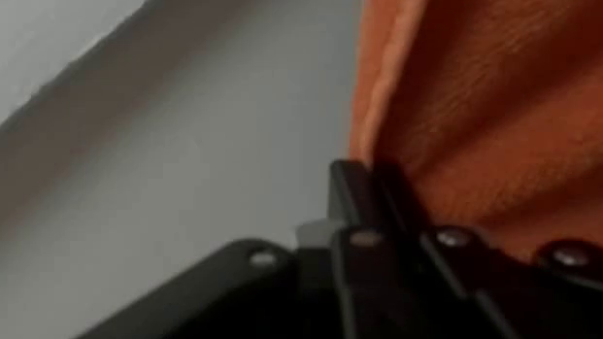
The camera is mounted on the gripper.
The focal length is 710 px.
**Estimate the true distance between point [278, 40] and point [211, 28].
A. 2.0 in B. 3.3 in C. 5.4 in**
A

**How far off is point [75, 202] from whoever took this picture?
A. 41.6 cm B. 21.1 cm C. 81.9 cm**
A

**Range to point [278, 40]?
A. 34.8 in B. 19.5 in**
B

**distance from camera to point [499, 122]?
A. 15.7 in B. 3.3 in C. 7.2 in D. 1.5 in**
C

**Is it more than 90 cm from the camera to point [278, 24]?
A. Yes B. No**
B

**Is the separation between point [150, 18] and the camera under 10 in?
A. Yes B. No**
B

